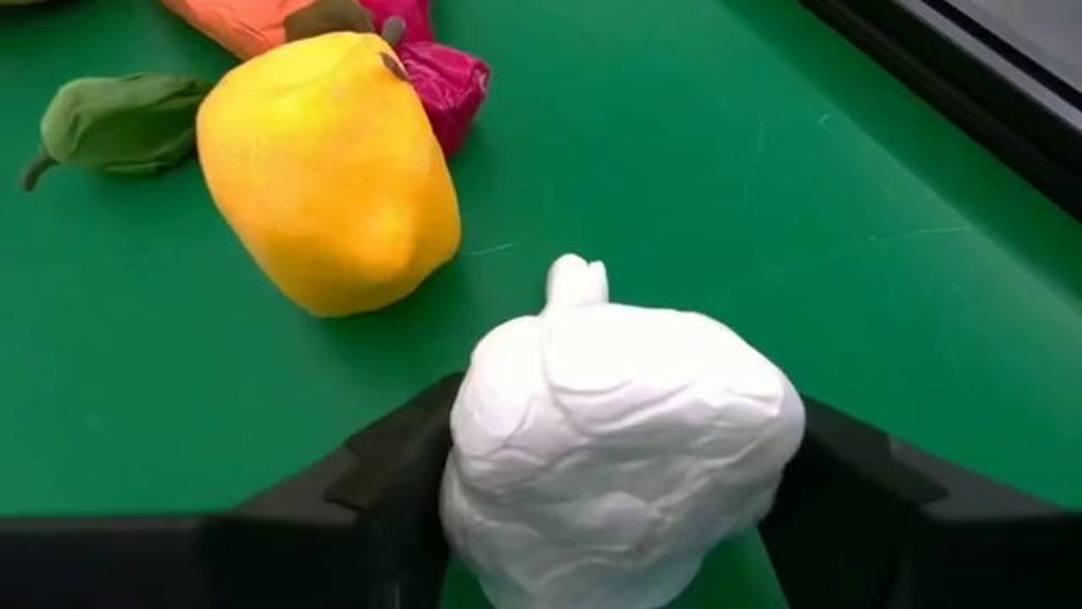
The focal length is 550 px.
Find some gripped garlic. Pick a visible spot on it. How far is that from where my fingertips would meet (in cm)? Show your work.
Where the fingertips would meet: pixel (592, 398), depth ≈ 10.9 cm
Gripped garlic: pixel (617, 447), depth ≈ 7.3 cm
Forward = object depth - fingertip depth = 7.3 - 10.9 = -3.6 cm
Right of the fingertips ≈ 0.0 cm
Down from the fingertips ≈ 0.1 cm
Straight-line distance = √(forward² + right² + down²) = √((-3.6)² + 0.0² + 0.1²) = 3.6 cm
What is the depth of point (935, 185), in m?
0.152
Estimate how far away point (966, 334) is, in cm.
13.0
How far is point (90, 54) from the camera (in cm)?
17.3
